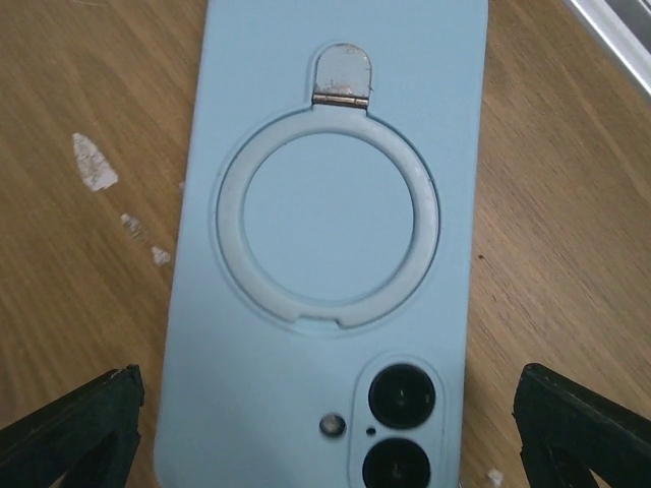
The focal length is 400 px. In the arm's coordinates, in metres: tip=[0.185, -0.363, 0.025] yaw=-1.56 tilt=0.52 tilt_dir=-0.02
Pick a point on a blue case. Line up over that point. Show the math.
Blue case: at (321, 273)
Spot straight below the gripper: (327, 389)
Gap right in the image: about -0.001 m
Gap up in the image: about 0.028 m
Image right, in the arm's axes = (cos(yaw), sin(yaw)) = (cos(-1.56), sin(-1.56)) = (0.011, -1.000)
Image up, in the arm's axes = (-sin(yaw), cos(yaw)) = (1.000, 0.011)
Move = gap right * image right + gap up * image up = -0.001 * (0.011, -1.000) + 0.028 * (1.000, 0.011) = (0.028, 0.001) m
New position = tip + move = (0.185, -0.363) + (0.028, 0.001) = (0.213, -0.362) m
Length of the move = sqrt(0.028^2 + 0.001^2) = 0.028 m
Lined up to begin with (within 0.02 m)? 0.028 >= 0.02, so no
